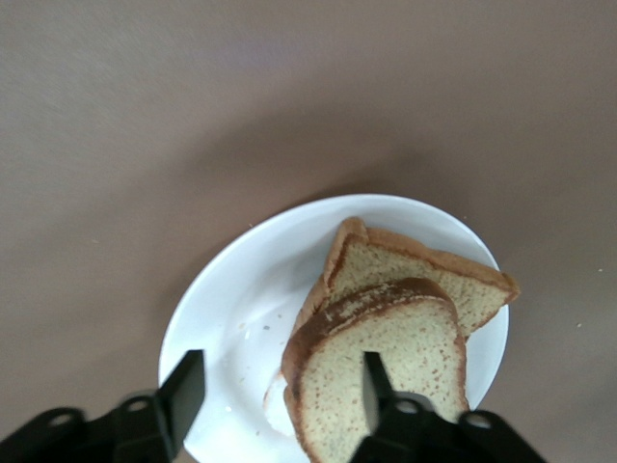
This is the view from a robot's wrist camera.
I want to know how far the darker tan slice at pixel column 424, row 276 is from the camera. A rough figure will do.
21 cm.
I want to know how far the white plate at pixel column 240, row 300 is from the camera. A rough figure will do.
22 cm.
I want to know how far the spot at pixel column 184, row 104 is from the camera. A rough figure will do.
20 cm.
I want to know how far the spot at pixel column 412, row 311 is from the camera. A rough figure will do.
19 cm.
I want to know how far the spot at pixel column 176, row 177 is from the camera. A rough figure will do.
21 cm.
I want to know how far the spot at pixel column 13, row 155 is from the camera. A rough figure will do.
19 cm.
